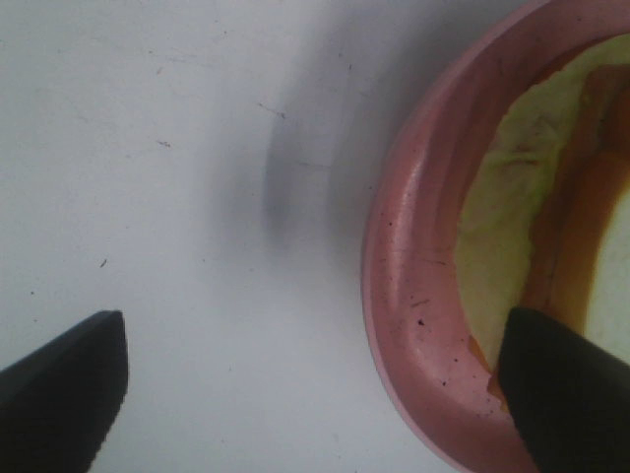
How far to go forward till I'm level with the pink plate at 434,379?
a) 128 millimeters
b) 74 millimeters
b
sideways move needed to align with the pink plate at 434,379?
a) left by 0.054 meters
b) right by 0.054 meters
b
